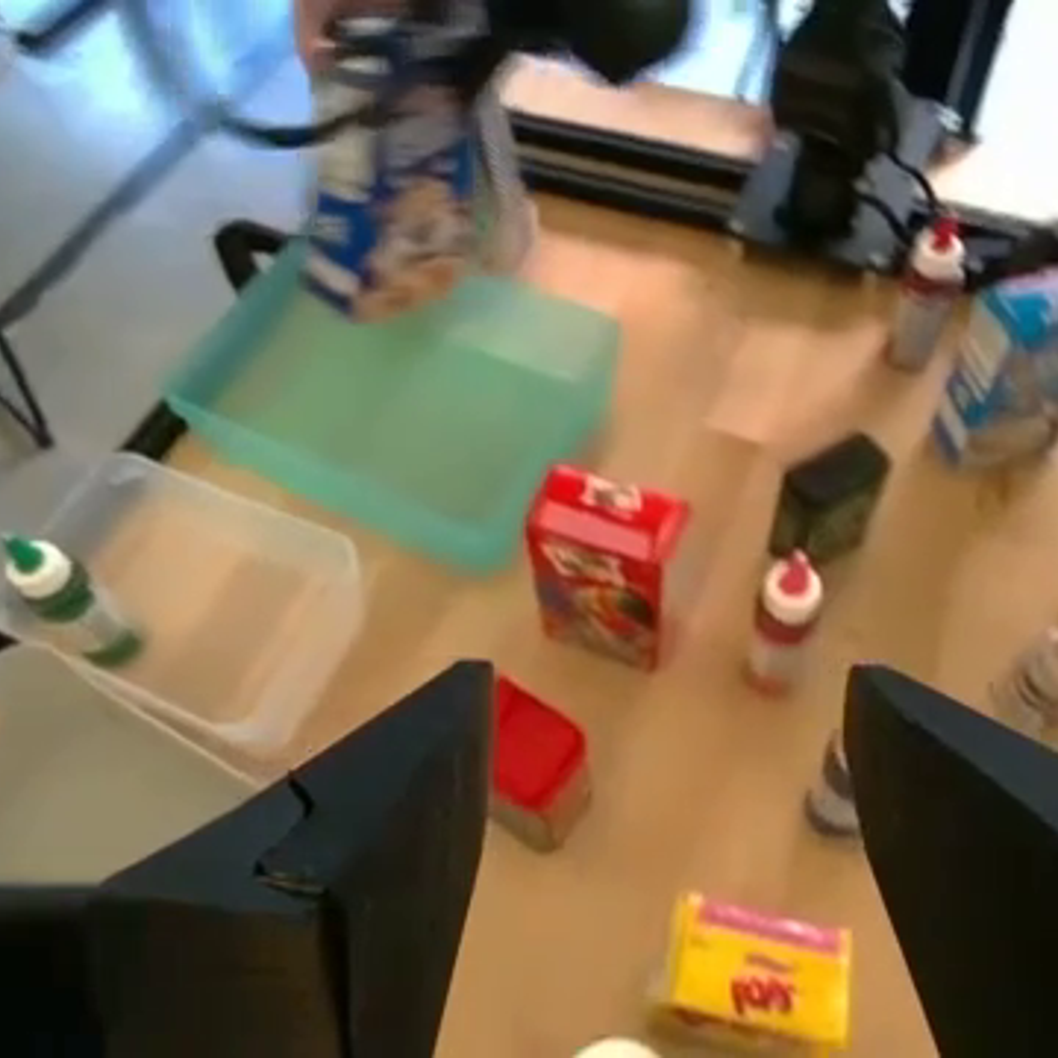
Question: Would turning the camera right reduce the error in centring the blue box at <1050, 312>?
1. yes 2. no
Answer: 1

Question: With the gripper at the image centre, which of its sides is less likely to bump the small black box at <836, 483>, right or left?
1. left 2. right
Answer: 1

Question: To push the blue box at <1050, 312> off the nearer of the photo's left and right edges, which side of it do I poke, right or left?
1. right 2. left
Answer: 2

